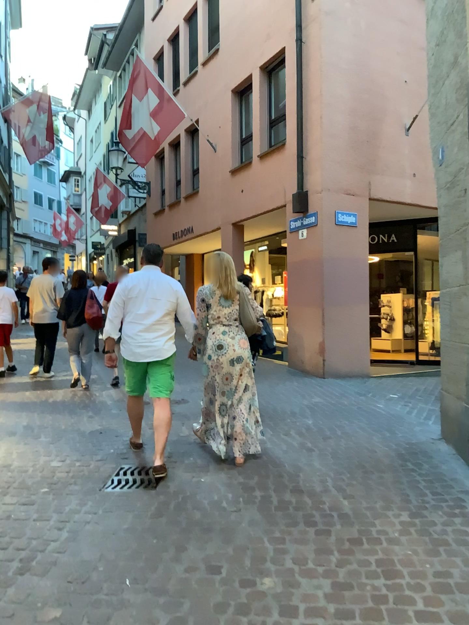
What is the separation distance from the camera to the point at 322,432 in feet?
15.6

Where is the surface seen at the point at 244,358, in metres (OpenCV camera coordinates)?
(0.08, 0.42, 4.12)

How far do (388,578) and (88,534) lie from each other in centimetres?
161

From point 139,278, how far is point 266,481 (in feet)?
5.84

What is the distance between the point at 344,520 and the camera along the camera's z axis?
3004 mm

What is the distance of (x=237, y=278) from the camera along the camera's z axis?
4.24 meters

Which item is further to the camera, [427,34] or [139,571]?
[427,34]

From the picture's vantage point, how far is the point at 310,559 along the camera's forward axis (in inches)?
102

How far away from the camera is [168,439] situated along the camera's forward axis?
468 cm

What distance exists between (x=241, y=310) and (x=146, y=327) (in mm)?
768

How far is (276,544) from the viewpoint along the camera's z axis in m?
2.74

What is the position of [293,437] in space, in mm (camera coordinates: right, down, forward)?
(532, 1173, 4652)

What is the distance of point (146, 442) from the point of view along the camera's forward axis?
13.2 feet

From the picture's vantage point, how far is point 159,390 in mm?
3990

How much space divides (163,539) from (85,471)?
1.31 meters

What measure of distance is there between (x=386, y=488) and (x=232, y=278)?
1.92m

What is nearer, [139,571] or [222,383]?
[139,571]

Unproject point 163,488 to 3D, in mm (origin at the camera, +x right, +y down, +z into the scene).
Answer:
(-477, 1248, 3562)

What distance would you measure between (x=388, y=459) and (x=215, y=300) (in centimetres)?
183

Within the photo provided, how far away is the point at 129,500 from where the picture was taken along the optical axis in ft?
11.0
